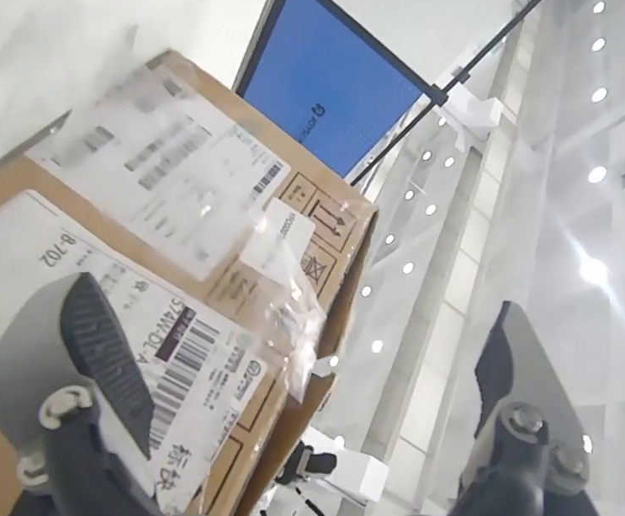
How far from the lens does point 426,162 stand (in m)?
6.577

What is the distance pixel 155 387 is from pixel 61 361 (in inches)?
3.50

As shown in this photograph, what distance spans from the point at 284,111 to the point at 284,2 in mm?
721

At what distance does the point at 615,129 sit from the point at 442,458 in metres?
4.415

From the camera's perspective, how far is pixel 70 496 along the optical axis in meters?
0.063

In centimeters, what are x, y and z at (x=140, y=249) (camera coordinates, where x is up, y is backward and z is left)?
(0.4, -18.6, 8.0)

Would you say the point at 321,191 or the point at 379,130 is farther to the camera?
the point at 379,130

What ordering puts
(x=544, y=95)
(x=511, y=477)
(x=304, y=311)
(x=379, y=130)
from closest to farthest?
(x=511, y=477) < (x=304, y=311) < (x=379, y=130) < (x=544, y=95)

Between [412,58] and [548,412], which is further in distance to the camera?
[412,58]

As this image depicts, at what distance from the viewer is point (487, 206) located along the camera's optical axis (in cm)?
583.7

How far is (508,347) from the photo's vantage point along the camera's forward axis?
107mm

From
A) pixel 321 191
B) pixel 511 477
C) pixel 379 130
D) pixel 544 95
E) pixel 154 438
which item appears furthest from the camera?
pixel 544 95

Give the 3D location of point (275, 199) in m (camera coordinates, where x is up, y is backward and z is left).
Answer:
(0.035, -0.241, 0.022)

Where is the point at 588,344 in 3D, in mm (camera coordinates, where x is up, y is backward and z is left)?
(-889, -4078, -2828)

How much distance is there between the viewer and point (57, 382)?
78mm

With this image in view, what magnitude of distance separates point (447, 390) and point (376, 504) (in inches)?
64.71

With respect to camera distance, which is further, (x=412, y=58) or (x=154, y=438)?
(x=412, y=58)

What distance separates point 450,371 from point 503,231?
203.9cm

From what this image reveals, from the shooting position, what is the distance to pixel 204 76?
0.834ft

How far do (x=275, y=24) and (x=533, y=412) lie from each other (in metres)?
2.902

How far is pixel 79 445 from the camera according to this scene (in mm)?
70

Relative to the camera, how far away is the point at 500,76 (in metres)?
6.296

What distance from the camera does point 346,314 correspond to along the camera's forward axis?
22.0 centimetres
